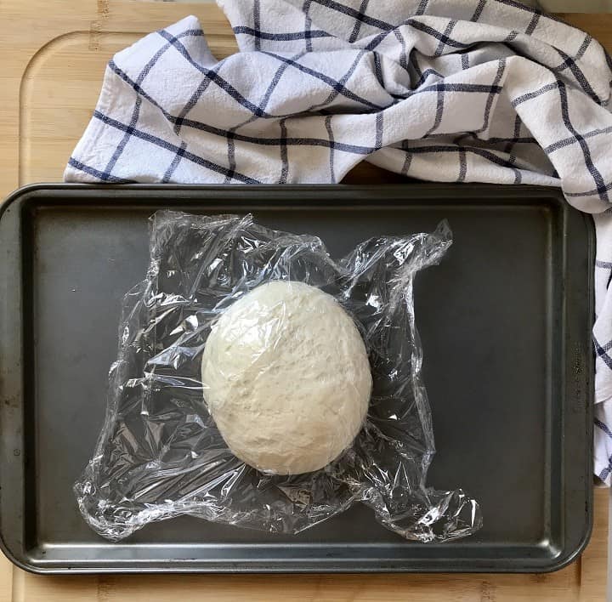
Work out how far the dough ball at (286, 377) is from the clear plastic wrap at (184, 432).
That's roughly 10.9 centimeters.
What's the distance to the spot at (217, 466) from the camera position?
The depth is 68.0 centimeters.
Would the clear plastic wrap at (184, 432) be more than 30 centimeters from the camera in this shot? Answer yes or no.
yes
